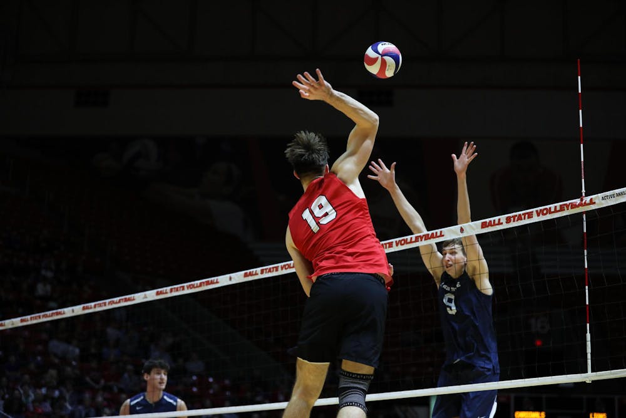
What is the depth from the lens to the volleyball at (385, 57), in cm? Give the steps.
Edges: (363, 60), (402, 60)
True size parallel to the image plane ≈ 27.7 cm
Apparent size = 402 - 363 = 39 px
Focal length ≈ 1580 px
Depth = focal length * true size / apparent size = 1580 * 27.7 / 39 = 1122.2 cm
